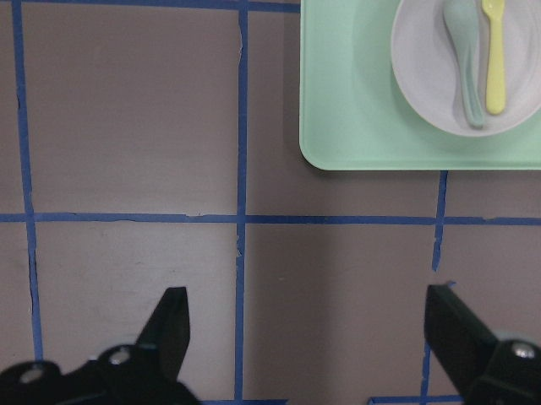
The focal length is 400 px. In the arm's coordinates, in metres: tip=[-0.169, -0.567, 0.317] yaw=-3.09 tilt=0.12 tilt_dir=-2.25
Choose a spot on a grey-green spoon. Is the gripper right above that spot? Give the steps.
Grey-green spoon: at (461, 17)
Going straight down, the gripper lands at: (272, 205)
Offset right in the picture ≈ 0.208 m
Offset up in the picture ≈ 0.204 m
Picture right, in the arm's axes = (cos(yaw), sin(yaw)) = (cos(-3.09), sin(-3.09)) = (-0.999, -0.052)
Picture up, in the arm's axes = (-sin(yaw), cos(yaw)) = (0.052, -0.999)
Move = offset right × picture right + offset up × picture up = 0.208 × (-0.999, -0.052) + 0.204 × (0.052, -0.999) = (-0.197, -0.215) m
Goal = tip + move = (-0.169, -0.567) + (-0.197, -0.215) = (-0.366, -0.782) m
Distance to move = √((-0.197)² + (-0.215)²) = 0.292 m
Lined up (within 0.02 m)? 0.292 ≥ 0.02, so no
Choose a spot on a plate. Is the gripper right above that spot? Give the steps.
Plate: at (425, 65)
Going straight down, the gripper lands at: (272, 205)
Offset right in the picture ≈ 0.171 m
Offset up in the picture ≈ 0.153 m
Picture right, in the arm's axes = (cos(yaw), sin(yaw)) = (cos(-3.09), sin(-3.09)) = (-0.999, -0.052)
Picture up, in the arm's axes = (-sin(yaw), cos(yaw)) = (0.052, -0.999)
Move = offset right × picture right + offset up × picture up = 0.171 × (-0.999, -0.052) + 0.153 × (0.052, -0.999) = (-0.163, -0.162) m
Goal = tip + move = (-0.169, -0.567) + (-0.163, -0.162) = (-0.332, -0.729) m
Distance to move = √((-0.163)² + (-0.162)²) = 0.230 m
Lined up (within 0.02 m)? 0.230 ≥ 0.02, so no
